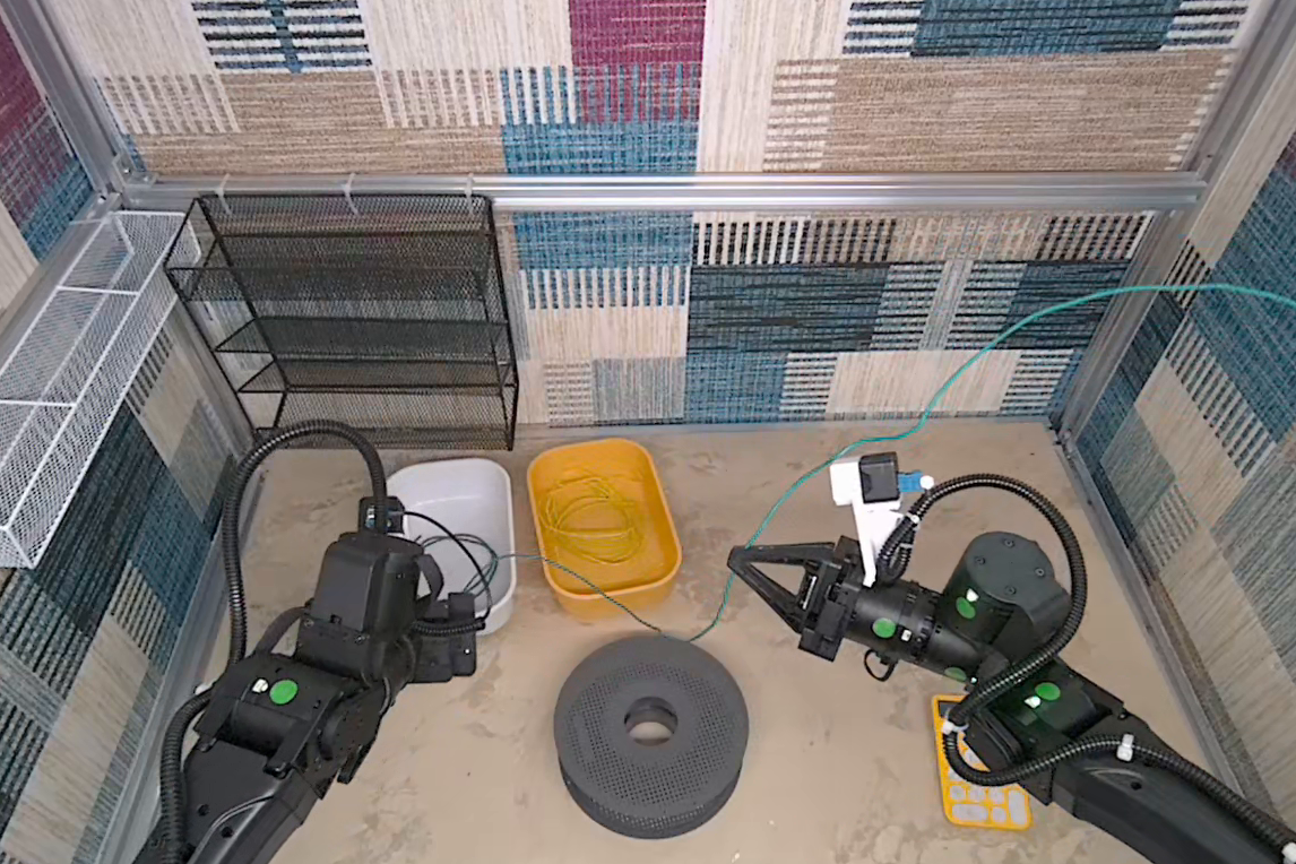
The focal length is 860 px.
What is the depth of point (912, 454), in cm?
121.9
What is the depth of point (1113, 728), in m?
0.56
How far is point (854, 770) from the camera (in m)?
0.91
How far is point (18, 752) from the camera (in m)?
0.79
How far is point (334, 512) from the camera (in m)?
1.15
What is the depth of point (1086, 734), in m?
0.55
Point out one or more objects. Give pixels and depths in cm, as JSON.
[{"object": "black wire shelf rack", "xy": [352, 321], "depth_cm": 113.0}]
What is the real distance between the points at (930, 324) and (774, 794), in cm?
66.1
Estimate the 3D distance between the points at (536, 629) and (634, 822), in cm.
26.5
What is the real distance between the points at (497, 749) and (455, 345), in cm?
54.9
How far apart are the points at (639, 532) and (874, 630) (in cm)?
50.7
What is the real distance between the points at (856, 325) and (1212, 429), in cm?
43.4
